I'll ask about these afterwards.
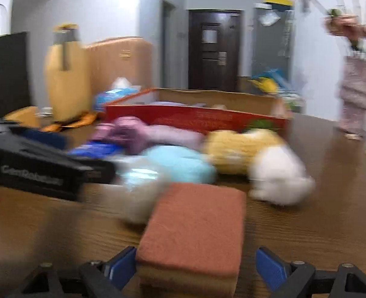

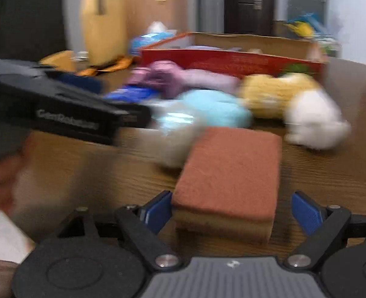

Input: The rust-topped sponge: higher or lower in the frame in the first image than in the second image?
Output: Lower.
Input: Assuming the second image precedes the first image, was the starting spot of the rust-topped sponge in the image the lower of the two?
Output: No.
